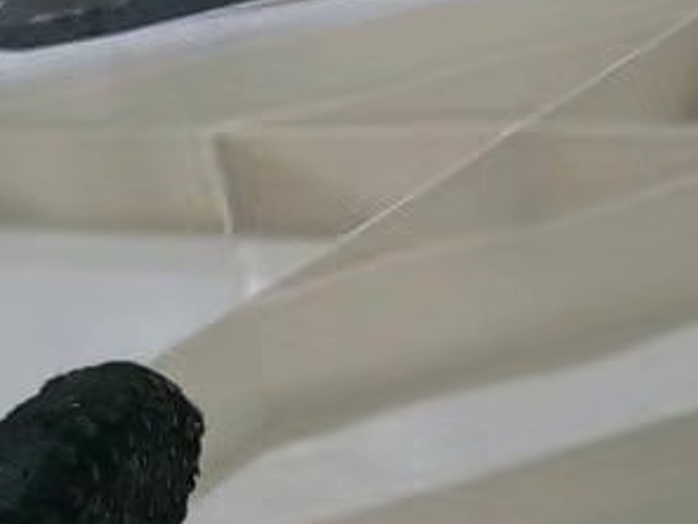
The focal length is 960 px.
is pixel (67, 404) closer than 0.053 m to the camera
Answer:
Nope.
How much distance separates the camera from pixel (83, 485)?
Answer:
Looking through the camera, pixel (83, 485) is about 0.077 m away.
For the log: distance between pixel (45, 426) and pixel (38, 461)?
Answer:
The segment joining pixel (45, 426) and pixel (38, 461) has a length of 0.006 m.
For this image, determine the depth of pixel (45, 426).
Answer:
Pixel (45, 426) is at a depth of 0.081 m.
